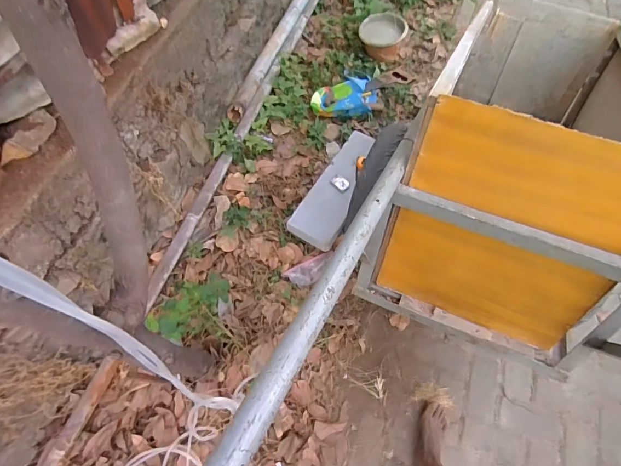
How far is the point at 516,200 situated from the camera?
0.73 meters

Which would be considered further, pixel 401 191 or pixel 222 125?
pixel 222 125

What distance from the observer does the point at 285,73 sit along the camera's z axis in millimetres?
1751

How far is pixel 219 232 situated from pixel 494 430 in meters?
1.19

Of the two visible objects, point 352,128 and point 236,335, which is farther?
point 352,128

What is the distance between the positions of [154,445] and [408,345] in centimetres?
90.1

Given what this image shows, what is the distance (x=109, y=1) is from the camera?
3.407ft

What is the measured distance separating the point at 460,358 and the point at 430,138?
0.92m

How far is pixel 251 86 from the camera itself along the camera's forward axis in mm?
1686

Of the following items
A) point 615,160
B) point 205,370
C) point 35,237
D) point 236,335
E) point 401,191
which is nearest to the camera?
point 615,160

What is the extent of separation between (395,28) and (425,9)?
411 millimetres

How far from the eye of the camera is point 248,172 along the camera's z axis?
162.8 cm

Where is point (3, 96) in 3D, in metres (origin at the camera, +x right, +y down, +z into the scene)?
(-0.741, -0.331, 0.924)

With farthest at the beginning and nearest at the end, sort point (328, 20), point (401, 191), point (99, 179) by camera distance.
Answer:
point (328, 20) → point (401, 191) → point (99, 179)

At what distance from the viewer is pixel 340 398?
1297 millimetres

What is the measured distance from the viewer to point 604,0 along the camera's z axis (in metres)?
2.04

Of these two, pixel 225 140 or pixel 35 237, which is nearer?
pixel 35 237

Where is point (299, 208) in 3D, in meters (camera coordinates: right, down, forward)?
(-0.045, -0.106, 1.566)

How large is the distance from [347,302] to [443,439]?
1.793ft

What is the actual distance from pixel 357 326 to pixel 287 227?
0.48 m

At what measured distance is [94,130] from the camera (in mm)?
428

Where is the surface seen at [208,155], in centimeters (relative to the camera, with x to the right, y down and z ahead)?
(-42.6, -32.7, 157.4)

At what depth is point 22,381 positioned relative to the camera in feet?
3.44
